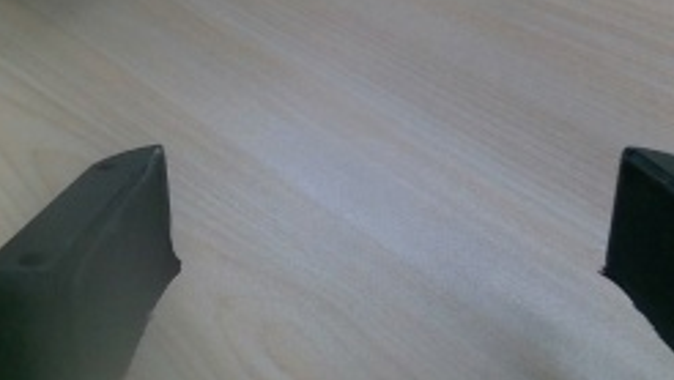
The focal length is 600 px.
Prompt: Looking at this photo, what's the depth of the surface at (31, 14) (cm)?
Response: I'd estimate 21.0 centimeters.

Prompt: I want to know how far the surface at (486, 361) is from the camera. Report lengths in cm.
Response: The depth is 14.2 centimeters.

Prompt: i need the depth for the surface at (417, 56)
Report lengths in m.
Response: The camera is 0.180 meters from the surface at (417, 56).

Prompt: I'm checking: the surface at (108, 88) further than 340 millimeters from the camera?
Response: no

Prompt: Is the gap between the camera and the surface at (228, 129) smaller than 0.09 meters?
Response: no

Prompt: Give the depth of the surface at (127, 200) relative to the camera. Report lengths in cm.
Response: About 8.2 centimeters from the camera.

